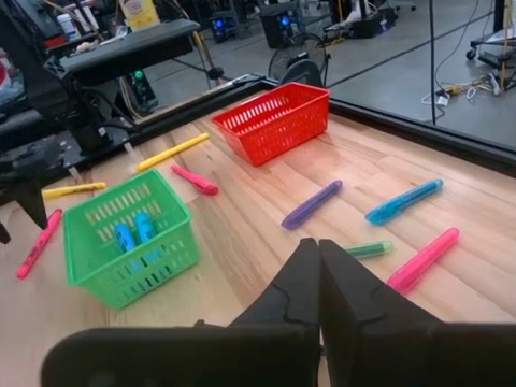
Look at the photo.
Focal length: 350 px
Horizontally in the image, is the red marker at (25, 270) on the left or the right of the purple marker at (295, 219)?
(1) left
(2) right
1
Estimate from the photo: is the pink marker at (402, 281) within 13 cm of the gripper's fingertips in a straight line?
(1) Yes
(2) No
2
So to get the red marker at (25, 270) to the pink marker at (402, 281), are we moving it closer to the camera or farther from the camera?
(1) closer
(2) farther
1
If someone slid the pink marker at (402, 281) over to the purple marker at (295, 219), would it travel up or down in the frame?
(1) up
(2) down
1
